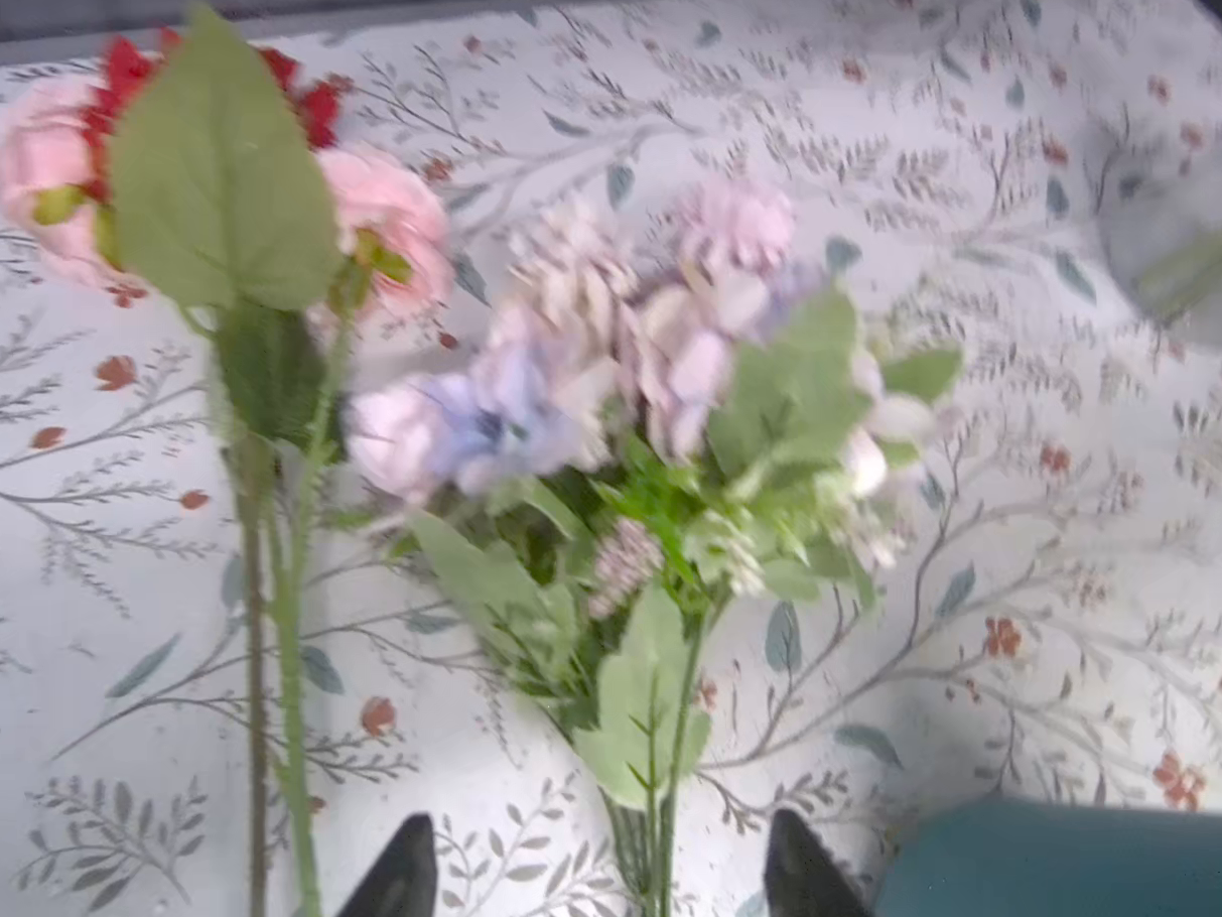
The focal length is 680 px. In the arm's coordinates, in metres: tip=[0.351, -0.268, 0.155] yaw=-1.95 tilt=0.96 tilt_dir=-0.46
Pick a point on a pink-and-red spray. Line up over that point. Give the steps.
Pink-and-red spray: pixel (215, 173)
Going straight down, the gripper lands at: (541, 853)
Gap right in the image ≈ -0.121 m
Gap up in the image ≈ 0.192 m
Image right, in the arm's axes = (cos(yaw), sin(yaw)) = (cos(-1.95), sin(-1.95)) = (-0.370, -0.929)
Image up, in the arm's axes = (-sin(yaw), cos(yaw)) = (0.929, -0.370)
Move = gap right × image right + gap up × image up = -0.121 × (-0.370, -0.929) + 0.192 × (0.929, -0.370) = (0.223, 0.041) m
Target = tip + move = (0.351, -0.268) + (0.223, 0.041) = (0.574, -0.227) m
Distance to move = √(0.223² + 0.041²) = 0.227 m
Lined up before the move (within 0.02 m)? 0.227 ≥ 0.02, so no
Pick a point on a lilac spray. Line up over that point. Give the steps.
Lilac spray: pixel (634, 381)
Going straight down, the gripper lands at: (541, 853)
Gap right in the image ≈ 0.018 m
Gap up in the image ≈ 0.107 m
Image right, in the arm's axes = (cos(yaw), sin(yaw)) = (cos(-1.95), sin(-1.95)) = (-0.370, -0.929)
Image up, in the arm's axes = (-sin(yaw), cos(yaw)) = (0.929, -0.370)
Move = gap right × image right + gap up × image up = 0.018 × (-0.370, -0.929) + 0.107 × (0.929, -0.370) = (0.093, -0.056) m
Target = tip + move = (0.351, -0.268) + (0.093, -0.056) = (0.444, -0.324) m
Distance to move = √(0.093² + (-0.056)²) = 0.109 m
Lined up before the move (within 0.02 m)? 0.109 ≥ 0.02, so no
